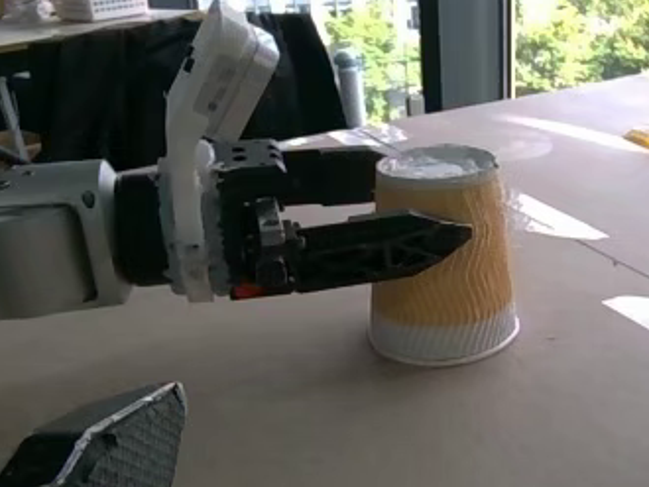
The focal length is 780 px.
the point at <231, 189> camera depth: 0.318 m
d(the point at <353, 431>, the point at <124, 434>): 0.239 m
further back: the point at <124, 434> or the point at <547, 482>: The point at <547, 482>
